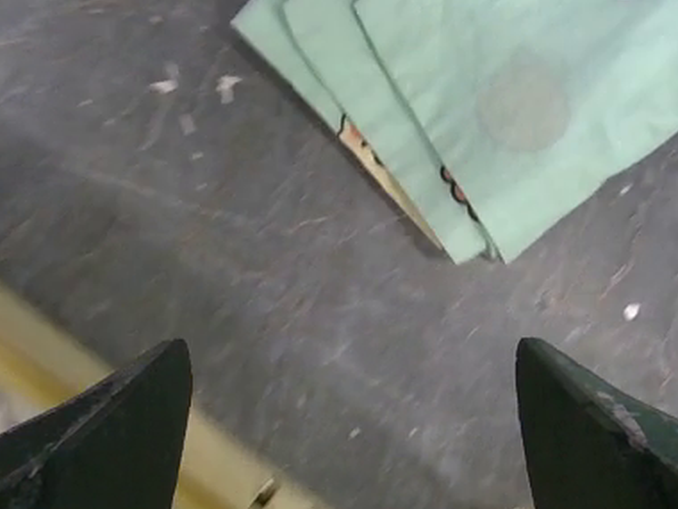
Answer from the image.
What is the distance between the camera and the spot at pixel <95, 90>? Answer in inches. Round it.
Roughly 11 in.
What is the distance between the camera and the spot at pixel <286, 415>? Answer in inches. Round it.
Roughly 12 in.
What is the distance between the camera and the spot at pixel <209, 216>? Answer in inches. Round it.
Roughly 11 in.
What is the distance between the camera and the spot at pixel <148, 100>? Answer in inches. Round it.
Roughly 11 in.
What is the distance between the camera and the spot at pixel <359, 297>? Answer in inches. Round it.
Roughly 12 in.
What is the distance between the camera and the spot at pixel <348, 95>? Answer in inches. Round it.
Roughly 11 in.
